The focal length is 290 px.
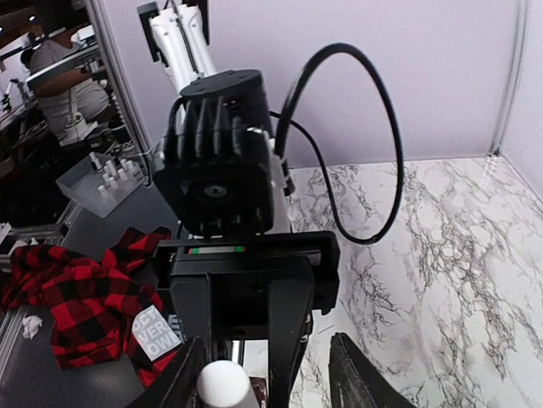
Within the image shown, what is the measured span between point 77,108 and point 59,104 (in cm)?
9.4

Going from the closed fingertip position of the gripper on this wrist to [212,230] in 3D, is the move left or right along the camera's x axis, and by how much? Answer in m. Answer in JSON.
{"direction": "left", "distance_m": 0.022}

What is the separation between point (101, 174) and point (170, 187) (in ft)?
2.850

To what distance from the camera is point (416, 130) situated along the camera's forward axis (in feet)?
2.266

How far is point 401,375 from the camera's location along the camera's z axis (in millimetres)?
323

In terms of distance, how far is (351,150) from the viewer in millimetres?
741

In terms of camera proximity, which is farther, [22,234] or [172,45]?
[22,234]

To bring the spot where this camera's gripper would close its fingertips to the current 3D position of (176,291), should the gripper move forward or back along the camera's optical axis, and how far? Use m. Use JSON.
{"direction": "forward", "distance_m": 0.033}

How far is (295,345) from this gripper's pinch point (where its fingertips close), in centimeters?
2.1

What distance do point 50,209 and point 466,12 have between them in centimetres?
322.3

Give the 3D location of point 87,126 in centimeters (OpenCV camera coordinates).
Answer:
(-80.8, -34.4, 114.5)

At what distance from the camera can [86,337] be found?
1.241 feet

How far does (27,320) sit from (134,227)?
33.1cm

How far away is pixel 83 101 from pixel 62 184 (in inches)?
21.10

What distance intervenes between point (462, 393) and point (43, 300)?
0.758 m

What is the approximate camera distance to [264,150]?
0.084 metres

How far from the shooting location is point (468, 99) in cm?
61.9

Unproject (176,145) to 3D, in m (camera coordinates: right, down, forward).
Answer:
(-0.025, -0.016, 0.080)

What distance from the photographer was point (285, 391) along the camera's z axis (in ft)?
0.326

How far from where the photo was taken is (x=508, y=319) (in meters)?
0.333

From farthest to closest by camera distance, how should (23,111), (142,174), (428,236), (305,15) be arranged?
(23,111) > (142,174) > (305,15) > (428,236)

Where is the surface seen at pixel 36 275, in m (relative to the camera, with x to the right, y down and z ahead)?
(-0.502, 0.163, 0.498)

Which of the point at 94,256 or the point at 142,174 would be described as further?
the point at 142,174

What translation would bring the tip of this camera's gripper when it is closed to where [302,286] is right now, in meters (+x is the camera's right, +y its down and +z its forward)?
(0.016, -0.015, 0.032)

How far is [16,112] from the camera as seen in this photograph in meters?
2.312

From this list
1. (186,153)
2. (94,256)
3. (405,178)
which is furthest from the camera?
(405,178)

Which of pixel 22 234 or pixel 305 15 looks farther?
pixel 22 234
